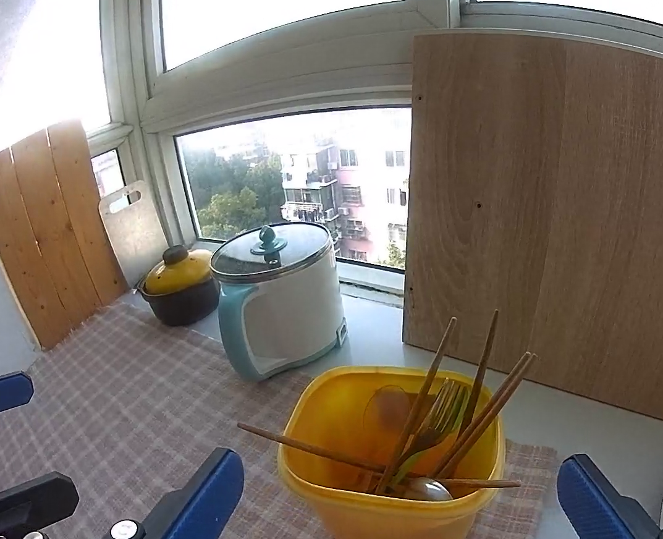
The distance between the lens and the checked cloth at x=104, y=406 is 0.492 m.
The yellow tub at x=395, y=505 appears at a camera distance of 0.178 m.
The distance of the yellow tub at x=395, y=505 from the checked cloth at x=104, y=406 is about 0.510 m.
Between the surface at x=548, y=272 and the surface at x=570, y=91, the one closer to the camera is the surface at x=570, y=91.
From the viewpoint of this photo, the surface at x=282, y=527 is 0.301 m away.
